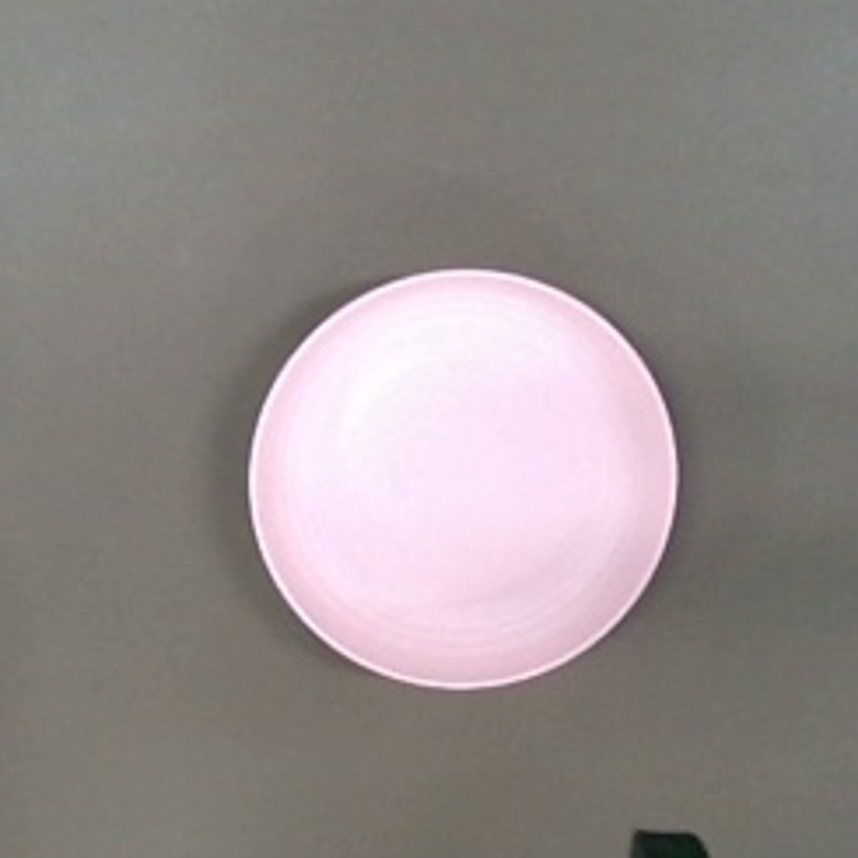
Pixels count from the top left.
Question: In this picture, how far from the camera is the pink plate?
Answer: roughly 64.9 cm

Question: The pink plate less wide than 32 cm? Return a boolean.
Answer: true

